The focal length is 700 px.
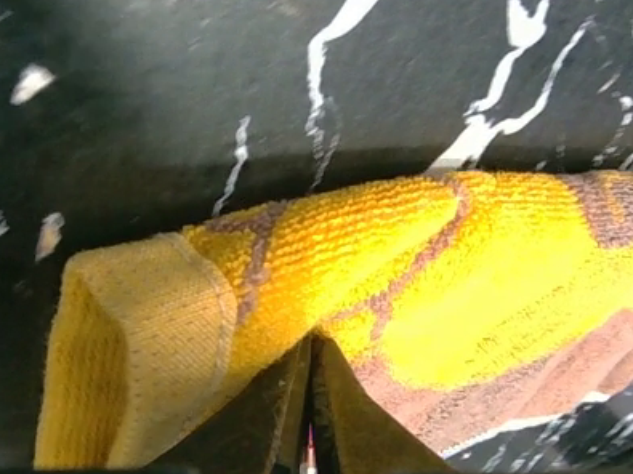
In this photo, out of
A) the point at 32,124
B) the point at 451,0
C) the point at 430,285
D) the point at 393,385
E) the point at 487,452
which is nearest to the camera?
the point at 32,124

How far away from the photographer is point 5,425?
0.384ft

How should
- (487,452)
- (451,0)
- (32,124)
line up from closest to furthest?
(32,124) → (451,0) → (487,452)

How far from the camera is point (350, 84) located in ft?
0.35

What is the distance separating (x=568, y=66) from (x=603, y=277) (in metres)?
0.08

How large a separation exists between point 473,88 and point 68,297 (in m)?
0.08

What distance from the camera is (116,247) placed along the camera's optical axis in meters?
0.10

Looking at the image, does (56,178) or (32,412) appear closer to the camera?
(56,178)

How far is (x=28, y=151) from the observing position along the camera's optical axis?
0.09 meters

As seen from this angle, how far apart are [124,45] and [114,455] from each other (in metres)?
0.06

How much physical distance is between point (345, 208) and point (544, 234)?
0.198 feet

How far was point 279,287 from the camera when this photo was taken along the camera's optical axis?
0.365 feet

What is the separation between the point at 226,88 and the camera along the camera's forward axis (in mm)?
95

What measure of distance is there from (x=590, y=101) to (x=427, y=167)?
44 mm

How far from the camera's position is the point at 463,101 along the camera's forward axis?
0.12 meters

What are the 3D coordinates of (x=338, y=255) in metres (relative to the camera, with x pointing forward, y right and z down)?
(0.116, 0.004, 0.003)

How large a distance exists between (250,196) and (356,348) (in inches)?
1.93

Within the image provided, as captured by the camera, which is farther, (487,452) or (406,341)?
(487,452)

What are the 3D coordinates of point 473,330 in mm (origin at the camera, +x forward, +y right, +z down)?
(174, 40, 24)

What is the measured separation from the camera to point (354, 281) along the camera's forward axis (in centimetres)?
12.3

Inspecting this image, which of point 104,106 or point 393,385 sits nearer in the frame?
point 104,106

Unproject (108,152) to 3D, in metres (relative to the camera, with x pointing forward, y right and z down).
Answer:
(0.091, -0.027, -0.011)

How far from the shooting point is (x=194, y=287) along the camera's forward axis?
10.2cm
